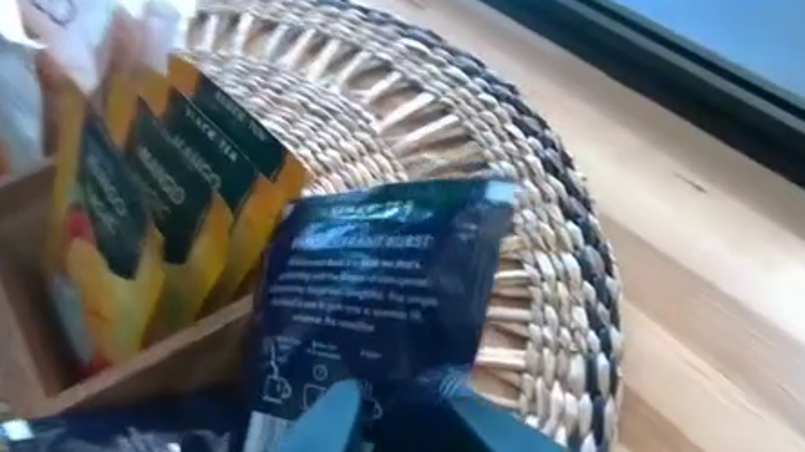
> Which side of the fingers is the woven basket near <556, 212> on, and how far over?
0.066 m right
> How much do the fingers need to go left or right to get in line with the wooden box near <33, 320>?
0.097 m left
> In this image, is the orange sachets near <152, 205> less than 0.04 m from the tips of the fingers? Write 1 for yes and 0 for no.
0
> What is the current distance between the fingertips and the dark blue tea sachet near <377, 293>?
approx. 0.021 m
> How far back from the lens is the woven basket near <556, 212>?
approx. 0.219 m
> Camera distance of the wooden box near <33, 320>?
approx. 0.158 m
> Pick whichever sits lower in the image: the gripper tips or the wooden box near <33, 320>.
the gripper tips
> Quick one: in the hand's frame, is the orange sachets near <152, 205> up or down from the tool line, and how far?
0.026 m up
